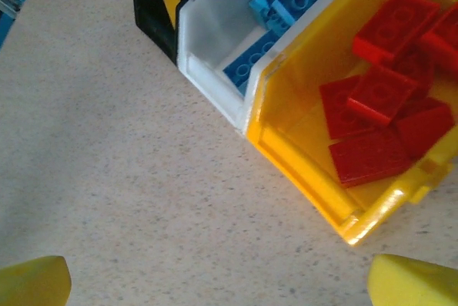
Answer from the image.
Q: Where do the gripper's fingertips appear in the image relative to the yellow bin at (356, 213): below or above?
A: The gripper's fingertips appear below the yellow bin at (356, 213) in the image.
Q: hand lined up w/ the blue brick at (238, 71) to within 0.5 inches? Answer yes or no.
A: No
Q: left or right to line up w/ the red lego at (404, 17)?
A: right
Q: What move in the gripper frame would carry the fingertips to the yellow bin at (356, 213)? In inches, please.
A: Move the gripper 3.5 inches to the right, 1.7 inches down and 3.4 inches forward.
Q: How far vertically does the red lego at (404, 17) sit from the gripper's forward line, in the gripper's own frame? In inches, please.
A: Moving 2.7 inches up aligns it.
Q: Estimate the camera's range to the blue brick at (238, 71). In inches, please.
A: Roughly 11.6 inches.
